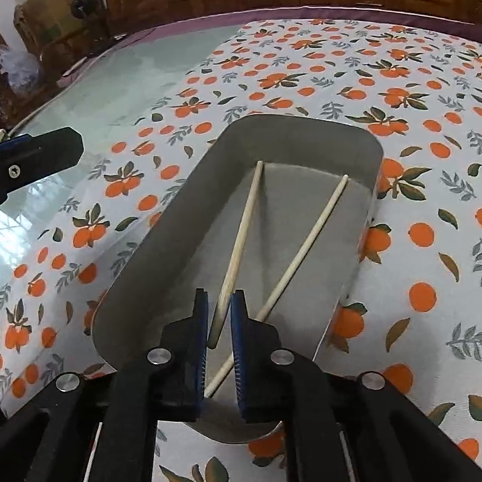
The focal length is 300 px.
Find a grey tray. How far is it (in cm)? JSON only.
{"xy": [185, 252], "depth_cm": 21.8}
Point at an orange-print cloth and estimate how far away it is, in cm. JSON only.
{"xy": [458, 300], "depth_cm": 14.1}
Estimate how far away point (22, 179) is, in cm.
10.0
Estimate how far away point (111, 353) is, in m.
0.158
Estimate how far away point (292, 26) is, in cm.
47.7
